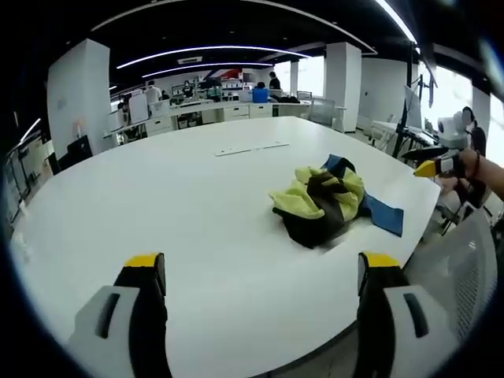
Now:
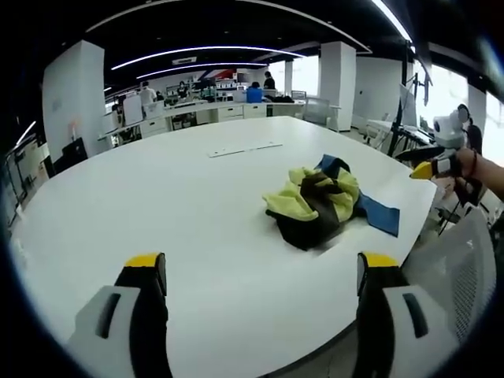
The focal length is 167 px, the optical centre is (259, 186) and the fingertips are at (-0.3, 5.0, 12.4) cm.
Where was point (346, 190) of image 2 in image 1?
[351, 190]
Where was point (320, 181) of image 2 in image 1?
[326, 180]
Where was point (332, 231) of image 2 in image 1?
[337, 231]
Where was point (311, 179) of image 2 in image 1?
[317, 179]
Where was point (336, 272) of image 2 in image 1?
[340, 271]
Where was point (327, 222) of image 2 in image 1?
[332, 221]
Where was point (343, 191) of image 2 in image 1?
[349, 191]
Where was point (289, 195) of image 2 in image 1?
[295, 194]
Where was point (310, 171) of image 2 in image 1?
[316, 170]
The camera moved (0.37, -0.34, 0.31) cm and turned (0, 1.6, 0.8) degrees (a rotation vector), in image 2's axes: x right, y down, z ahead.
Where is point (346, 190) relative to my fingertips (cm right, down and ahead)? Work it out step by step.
Match in image 1: (351, 190)
Lens distortion: too large to triangulate
Depth: about 28.3 cm
Right of the camera: about 16.3 cm
Down from the camera: about 0.9 cm
From the fingertips = (right, down, depth) - fingertips = (16.3, 0.9, 28.3) - (-0.3, 5.0, 12.4) = (16.6, -4.1, 15.9) cm
Would the fingertips close on that exact spot? no
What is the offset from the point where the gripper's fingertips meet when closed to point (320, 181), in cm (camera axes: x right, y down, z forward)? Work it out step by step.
Match in image 1: (326, 180)
Lens distortion: small
With the camera's turn undone = (326, 180) rotated by (0, -1.6, -0.8) degrees = (321, 179)
Parallax in y = 179 - 181 = -2 px, too small to triangulate
Depth: about 28.2 cm
Right of the camera: about 10.8 cm
Down from the camera: about -0.9 cm
From the fingertips = (right, down, depth) - fingertips = (10.8, -0.9, 28.2) - (-0.3, 5.0, 12.4) = (11.1, -5.9, 15.8) cm
Would the fingertips close on that exact spot? no
